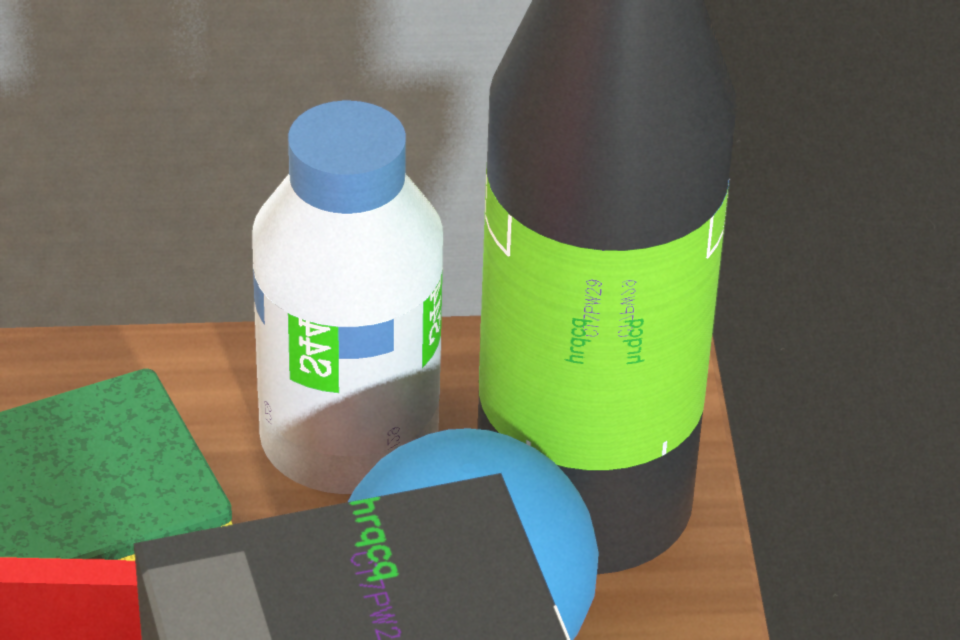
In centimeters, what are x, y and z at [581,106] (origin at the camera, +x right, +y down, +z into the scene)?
(2.4, -5.0, 65.9)

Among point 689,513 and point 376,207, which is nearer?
point 376,207

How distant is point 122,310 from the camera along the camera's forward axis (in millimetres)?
1249

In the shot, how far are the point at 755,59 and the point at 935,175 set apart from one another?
8.06 inches

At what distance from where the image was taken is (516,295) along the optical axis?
0.702 meters

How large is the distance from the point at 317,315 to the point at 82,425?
0.248 ft

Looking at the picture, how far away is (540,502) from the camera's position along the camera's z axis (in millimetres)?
692

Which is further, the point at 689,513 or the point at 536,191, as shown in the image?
the point at 689,513

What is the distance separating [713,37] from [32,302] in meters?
0.626

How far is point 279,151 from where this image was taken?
1.194 meters

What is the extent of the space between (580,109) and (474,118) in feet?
1.743

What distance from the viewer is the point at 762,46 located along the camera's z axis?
2.454 meters

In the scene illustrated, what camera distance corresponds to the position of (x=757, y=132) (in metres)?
2.366

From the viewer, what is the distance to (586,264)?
68.3cm

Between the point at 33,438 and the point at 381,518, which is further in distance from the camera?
the point at 33,438

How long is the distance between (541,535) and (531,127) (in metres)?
0.100

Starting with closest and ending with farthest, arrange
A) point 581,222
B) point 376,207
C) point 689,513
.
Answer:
point 581,222 < point 376,207 < point 689,513

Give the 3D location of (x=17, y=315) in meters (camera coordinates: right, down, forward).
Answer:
(-0.203, -0.002, 1.247)

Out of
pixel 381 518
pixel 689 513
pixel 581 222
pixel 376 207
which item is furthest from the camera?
pixel 689 513

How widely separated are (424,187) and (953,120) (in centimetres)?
125.1

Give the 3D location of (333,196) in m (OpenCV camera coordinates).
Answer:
(-0.037, -0.031, 0.719)

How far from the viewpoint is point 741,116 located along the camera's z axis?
238.1 cm

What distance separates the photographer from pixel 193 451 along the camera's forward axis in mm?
753
